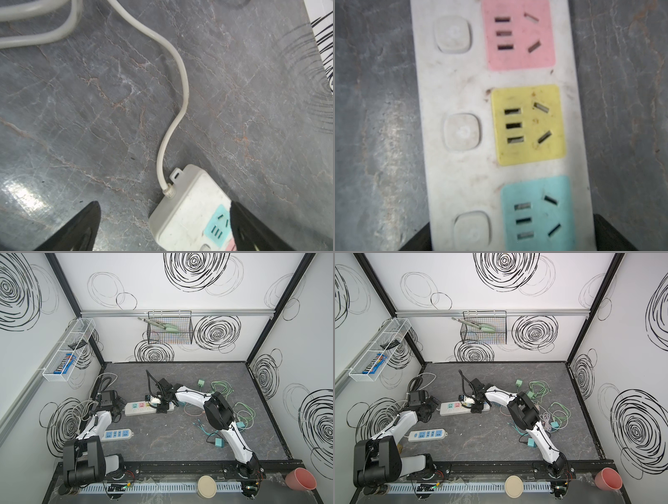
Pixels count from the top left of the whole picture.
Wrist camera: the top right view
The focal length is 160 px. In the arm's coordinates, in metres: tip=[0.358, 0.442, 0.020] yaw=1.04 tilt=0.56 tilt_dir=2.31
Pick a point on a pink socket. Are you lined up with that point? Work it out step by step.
Pink socket: at (518, 32)
Where the gripper would land: (517, 223)
Offset right in the image ≈ -0.005 m
Offset up in the image ≈ 0.095 m
Image right, in the arm's axes = (cos(yaw), sin(yaw)) = (cos(1.04), sin(1.04)) = (0.506, 0.862)
Image up, in the arm's axes = (-sin(yaw), cos(yaw)) = (-0.862, 0.506)
Move = offset right × image right + offset up × image up = -0.005 × (0.506, 0.862) + 0.095 × (-0.862, 0.506) = (-0.084, 0.044) m
Goal = tip + move = (0.358, 0.442) + (-0.084, 0.044) = (0.274, 0.486) m
Distance to move = √((-0.084)² + 0.044²) = 0.095 m
Lined up (within 0.02 m)? 0.095 ≥ 0.02, so no
